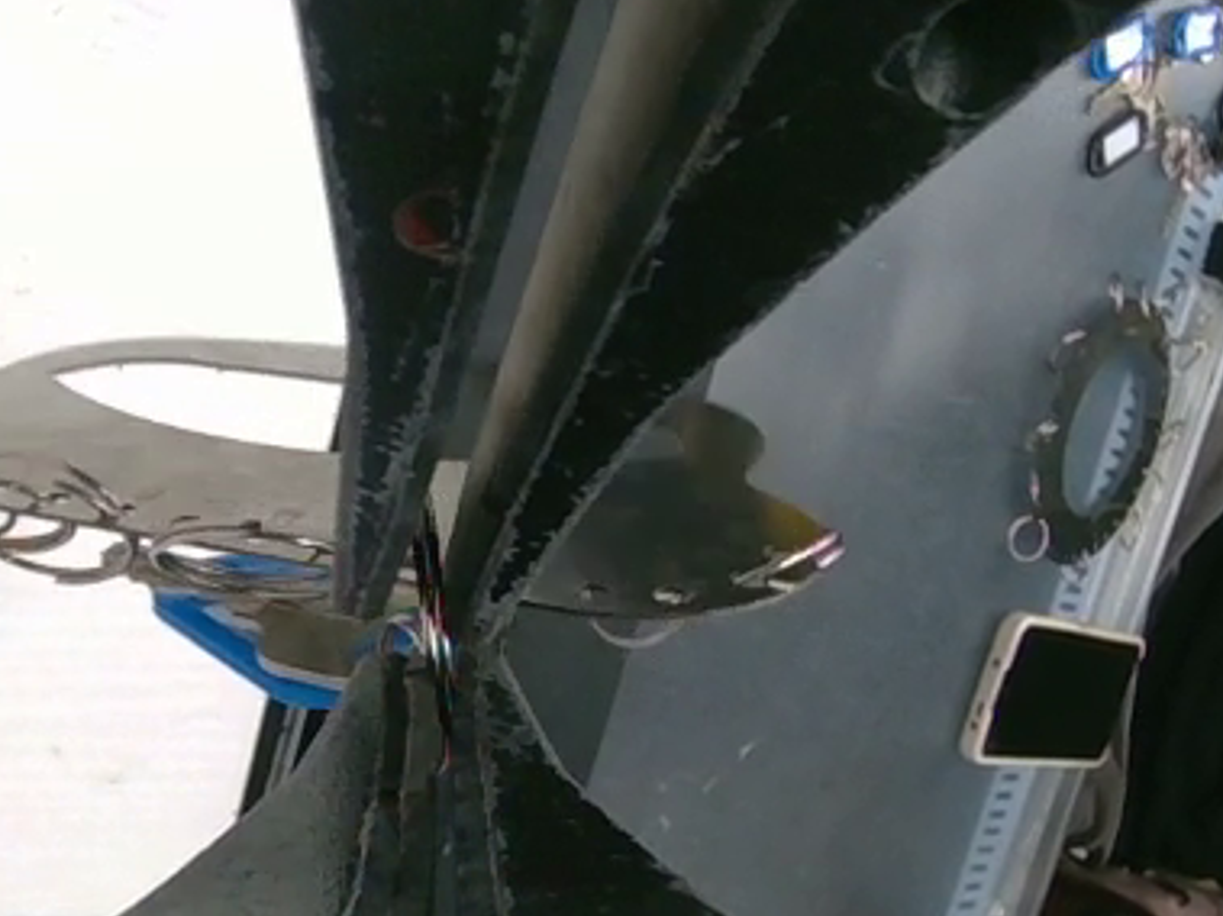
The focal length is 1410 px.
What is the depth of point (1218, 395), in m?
0.799
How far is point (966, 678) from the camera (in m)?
0.692
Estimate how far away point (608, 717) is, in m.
0.516
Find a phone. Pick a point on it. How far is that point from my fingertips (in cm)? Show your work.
Where the fingertips would meet: at (448, 689), depth ≈ 14.9 cm
Phone: at (1056, 672), depth ≈ 73.2 cm
Forward = object depth − fingertip depth = 73.2 − 14.9 = 58.3 cm
Right of the fingertips ≈ 31.3 cm
Down from the fingertips ≈ 6.4 cm
Total distance = √(forward² + right² + down²) = √(58.3² + 31.3² + 6.4²) = 66.5 cm
